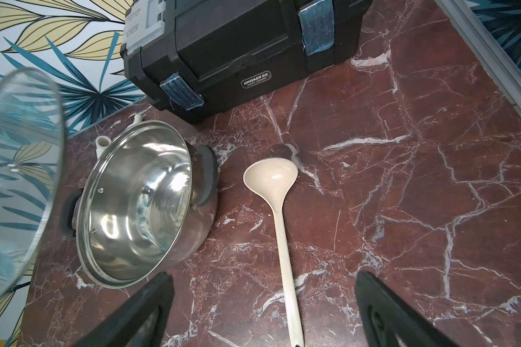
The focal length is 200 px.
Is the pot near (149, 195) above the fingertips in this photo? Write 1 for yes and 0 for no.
1
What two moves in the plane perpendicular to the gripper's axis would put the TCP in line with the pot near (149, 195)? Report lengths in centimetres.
26.2 left and 16.3 down
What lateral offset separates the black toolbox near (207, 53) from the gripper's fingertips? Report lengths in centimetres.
8.9 left
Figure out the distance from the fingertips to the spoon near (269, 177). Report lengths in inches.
9.5
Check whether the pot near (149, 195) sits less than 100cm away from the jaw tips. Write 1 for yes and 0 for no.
1
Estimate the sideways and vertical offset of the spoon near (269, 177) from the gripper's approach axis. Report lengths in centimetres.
1.1 right and 7.2 down
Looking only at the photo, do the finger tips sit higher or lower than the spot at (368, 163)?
lower
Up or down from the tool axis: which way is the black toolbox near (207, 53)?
up
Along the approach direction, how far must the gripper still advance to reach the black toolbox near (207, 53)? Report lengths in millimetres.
294
